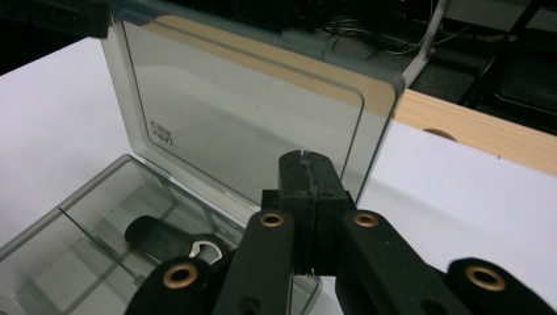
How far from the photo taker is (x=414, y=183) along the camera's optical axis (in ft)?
0.878

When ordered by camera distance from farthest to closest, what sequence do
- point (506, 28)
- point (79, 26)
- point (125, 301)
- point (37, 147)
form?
point (506, 28), point (37, 147), point (125, 301), point (79, 26)

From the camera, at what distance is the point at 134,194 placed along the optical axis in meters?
0.269

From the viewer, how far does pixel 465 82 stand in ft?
4.593

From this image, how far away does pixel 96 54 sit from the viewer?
1.439 ft

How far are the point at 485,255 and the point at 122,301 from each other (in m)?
0.279

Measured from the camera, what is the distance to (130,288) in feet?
0.703

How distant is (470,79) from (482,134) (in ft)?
4.411

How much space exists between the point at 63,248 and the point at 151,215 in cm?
7.1

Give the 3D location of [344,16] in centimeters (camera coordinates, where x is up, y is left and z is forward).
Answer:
(90.3, -42.8, 182.2)

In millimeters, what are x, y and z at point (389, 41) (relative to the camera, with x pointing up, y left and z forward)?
(670, -644, 1643)

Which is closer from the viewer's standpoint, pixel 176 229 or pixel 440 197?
pixel 176 229

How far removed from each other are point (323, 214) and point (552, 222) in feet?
0.887

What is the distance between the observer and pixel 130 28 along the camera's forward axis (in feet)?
0.627

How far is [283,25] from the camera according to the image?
4.801ft

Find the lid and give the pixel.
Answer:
[250, 112]

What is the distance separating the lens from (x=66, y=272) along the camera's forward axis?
223 mm

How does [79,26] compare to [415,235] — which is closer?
[79,26]
